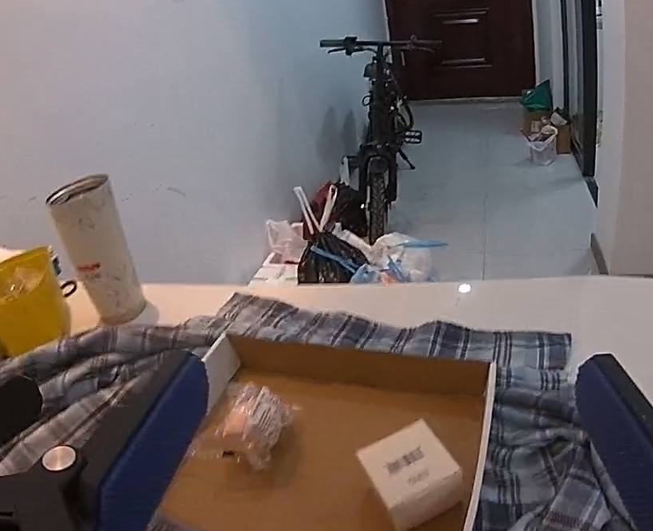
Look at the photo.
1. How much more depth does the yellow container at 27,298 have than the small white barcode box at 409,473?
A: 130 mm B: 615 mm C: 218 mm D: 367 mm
C
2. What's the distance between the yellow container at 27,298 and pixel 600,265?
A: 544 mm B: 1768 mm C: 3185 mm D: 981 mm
B
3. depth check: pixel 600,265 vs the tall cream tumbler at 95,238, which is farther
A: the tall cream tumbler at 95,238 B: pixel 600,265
B
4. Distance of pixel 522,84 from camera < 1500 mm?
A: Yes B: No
B
